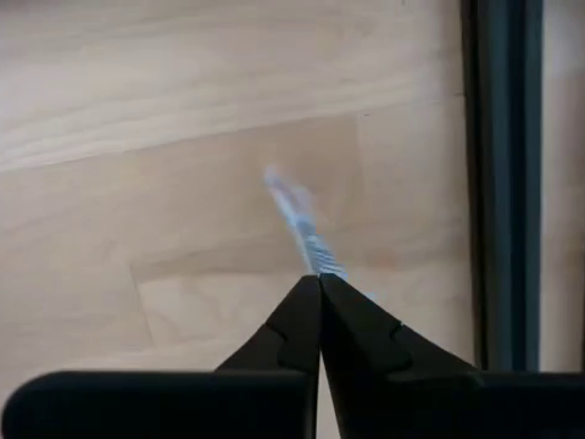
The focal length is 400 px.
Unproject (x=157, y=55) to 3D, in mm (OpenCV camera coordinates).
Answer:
(-54, -65, 154)

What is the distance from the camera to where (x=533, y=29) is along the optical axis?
0.15 m

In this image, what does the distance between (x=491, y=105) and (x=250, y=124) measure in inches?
3.74

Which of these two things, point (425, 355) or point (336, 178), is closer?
point (425, 355)

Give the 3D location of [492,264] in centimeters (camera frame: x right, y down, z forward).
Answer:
(8.7, 1.9, 17.4)

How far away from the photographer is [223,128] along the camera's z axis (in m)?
0.16

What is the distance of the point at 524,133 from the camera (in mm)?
159

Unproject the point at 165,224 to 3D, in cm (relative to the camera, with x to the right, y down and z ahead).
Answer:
(-5.6, 0.2, 17.1)

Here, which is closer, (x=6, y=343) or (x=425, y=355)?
(x=425, y=355)

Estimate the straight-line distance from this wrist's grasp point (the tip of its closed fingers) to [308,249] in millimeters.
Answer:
68

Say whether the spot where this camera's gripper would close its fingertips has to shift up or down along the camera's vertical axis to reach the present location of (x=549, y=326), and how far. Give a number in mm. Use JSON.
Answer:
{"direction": "down", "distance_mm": 32}

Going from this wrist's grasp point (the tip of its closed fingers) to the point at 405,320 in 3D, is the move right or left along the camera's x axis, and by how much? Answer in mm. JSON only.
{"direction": "right", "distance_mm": 46}

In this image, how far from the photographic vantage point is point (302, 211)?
17.3 centimetres

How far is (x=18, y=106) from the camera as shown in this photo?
15.5 centimetres

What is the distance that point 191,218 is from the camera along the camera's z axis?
0.17m

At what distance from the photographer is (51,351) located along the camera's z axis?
184 mm

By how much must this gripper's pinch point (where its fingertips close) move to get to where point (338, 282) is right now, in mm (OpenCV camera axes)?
(5, -4, -12)

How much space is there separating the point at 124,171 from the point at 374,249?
4.50 inches

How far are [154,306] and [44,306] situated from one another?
5.1cm

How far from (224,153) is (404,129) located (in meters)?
0.07

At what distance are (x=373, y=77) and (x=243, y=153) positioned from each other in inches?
2.41

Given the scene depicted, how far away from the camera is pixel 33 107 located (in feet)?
0.51

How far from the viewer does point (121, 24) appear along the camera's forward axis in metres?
0.15

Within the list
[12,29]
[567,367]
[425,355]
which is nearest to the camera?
[425,355]

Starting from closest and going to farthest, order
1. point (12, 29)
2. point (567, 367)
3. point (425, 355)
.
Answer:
point (425, 355) → point (12, 29) → point (567, 367)
